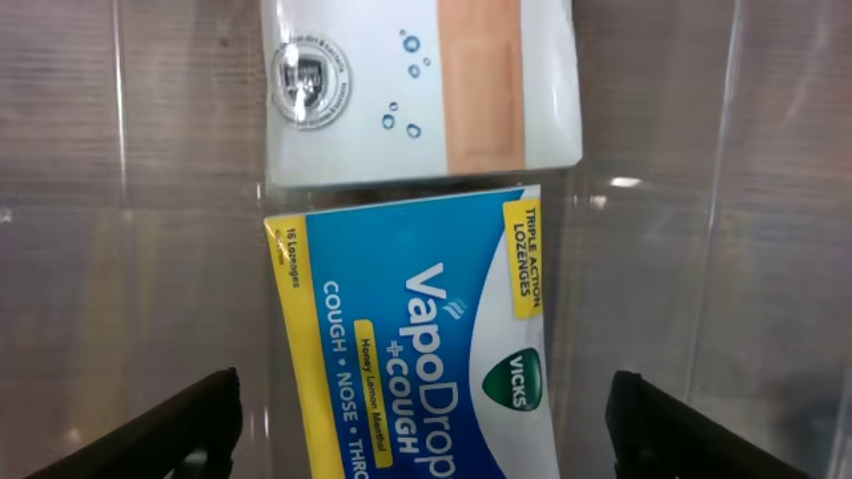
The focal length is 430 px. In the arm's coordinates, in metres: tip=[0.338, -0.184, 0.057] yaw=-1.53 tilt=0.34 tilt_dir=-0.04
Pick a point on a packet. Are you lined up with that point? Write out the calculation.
Packet: pixel (409, 277)
Spot straight below the gripper: (420, 351)
Gap right in the image ≈ -0.003 m
Gap up in the image ≈ 0.021 m
Image right, in the arm's axes = (cos(yaw), sin(yaw)) = (cos(-1.53), sin(-1.53)) = (0.041, -0.999)
Image up, in the arm's axes = (-sin(yaw), cos(yaw)) = (0.999, 0.041)
Move = gap right × image right + gap up × image up = -0.003 × (0.041, -0.999) + 0.021 × (0.999, 0.041) = (0.021, 0.004) m
New position = tip + move = (0.338, -0.184) + (0.021, 0.004) = (0.359, -0.180) m
Length of the move = √(0.021² + 0.004²) = 0.021 m
Lined up (within 0.02 m)? 0.021 ≥ 0.02, so no
